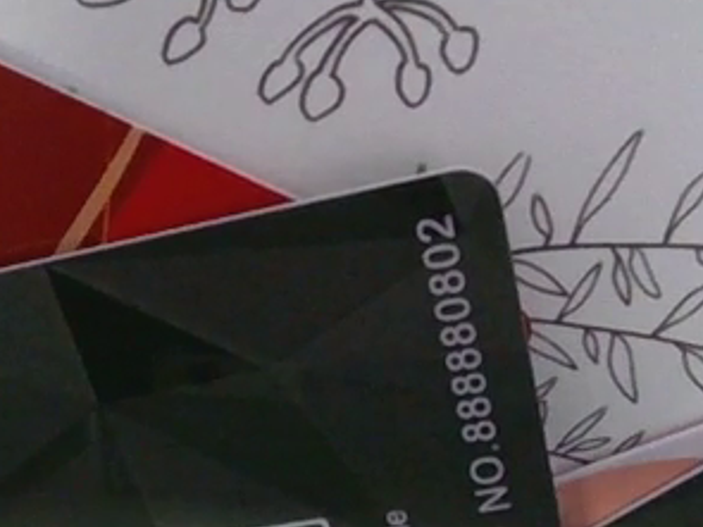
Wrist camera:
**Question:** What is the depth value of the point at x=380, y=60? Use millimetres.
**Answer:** 76mm

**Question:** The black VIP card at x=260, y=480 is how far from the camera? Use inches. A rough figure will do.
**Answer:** 3in

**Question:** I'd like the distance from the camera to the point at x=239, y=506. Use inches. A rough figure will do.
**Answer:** 3in

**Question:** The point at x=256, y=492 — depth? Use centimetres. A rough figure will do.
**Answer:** 9cm

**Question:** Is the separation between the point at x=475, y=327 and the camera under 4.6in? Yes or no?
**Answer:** Yes

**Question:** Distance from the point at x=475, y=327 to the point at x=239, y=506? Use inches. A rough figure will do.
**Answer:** 1in

